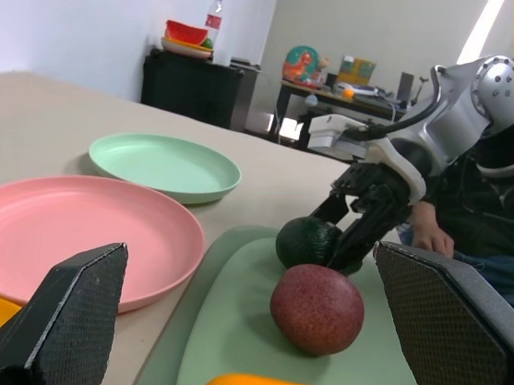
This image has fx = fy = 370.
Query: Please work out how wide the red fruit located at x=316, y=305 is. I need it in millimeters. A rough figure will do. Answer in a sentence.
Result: The red fruit located at x=316, y=305 is approximately 60 mm in width.
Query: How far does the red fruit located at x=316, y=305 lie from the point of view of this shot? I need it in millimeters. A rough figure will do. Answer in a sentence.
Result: The red fruit located at x=316, y=305 sits 227 mm from the camera.
